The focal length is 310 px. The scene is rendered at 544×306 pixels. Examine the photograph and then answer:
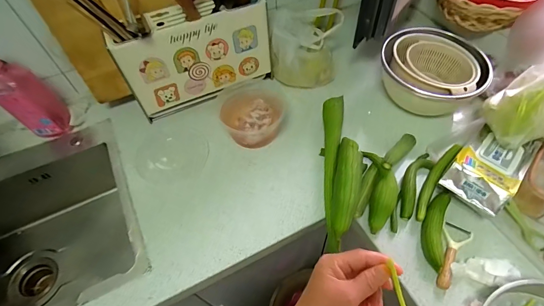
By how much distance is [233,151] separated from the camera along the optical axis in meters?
0.76

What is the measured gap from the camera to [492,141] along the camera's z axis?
0.62 metres

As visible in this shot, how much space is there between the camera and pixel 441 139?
0.74 meters

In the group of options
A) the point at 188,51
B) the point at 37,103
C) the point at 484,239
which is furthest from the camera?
the point at 37,103

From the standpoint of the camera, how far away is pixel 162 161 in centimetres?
75.6

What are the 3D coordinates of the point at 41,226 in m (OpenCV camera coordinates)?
(-0.629, 0.201, 0.854)

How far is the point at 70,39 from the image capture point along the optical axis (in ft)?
2.16

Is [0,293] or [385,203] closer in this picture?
[385,203]

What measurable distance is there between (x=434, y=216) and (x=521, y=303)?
0.20 m

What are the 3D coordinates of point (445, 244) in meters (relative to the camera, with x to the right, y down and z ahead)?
(0.344, 0.182, 0.591)

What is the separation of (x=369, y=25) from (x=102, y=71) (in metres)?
0.65

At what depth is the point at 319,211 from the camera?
0.65m

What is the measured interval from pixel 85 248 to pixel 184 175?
365 millimetres

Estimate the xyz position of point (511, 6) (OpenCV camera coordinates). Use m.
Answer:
(0.594, -0.362, 0.744)

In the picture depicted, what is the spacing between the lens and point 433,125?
761 mm

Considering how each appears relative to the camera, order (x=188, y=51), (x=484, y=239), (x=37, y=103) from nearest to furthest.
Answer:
(x=484, y=239), (x=188, y=51), (x=37, y=103)

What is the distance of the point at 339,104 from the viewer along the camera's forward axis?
74.6 centimetres

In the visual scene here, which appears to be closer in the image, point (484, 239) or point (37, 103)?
point (484, 239)

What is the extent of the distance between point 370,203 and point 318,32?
50.1cm

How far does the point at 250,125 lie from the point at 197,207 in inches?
8.62

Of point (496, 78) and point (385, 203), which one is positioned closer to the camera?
point (385, 203)

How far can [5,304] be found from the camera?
2.464 ft

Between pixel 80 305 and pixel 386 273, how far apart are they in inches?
21.93
